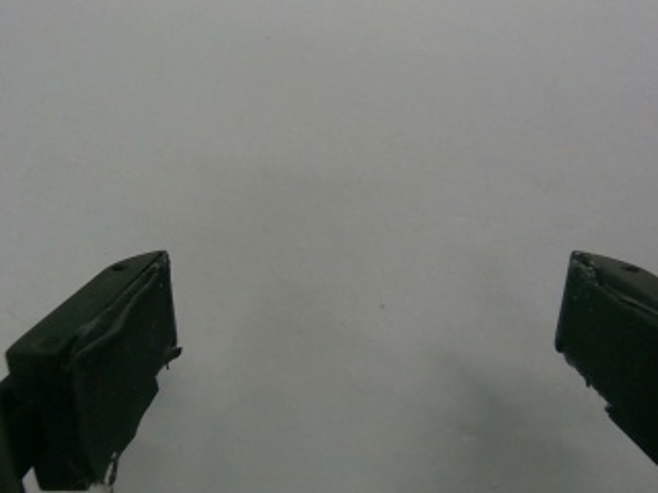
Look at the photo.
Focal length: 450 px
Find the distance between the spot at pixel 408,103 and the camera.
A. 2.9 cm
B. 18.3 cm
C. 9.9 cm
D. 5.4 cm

B

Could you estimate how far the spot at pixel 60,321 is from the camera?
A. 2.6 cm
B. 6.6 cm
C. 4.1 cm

B

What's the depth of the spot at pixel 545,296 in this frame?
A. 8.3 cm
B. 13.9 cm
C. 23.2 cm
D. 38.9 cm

B

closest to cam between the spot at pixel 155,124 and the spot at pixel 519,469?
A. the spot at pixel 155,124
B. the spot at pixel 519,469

B

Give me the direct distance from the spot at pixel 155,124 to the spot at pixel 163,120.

0.4 cm

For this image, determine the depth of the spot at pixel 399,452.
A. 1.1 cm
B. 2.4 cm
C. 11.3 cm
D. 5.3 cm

C

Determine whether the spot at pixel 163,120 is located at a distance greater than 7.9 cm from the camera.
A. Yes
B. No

A

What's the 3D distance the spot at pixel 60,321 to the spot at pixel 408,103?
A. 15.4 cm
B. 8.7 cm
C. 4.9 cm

A

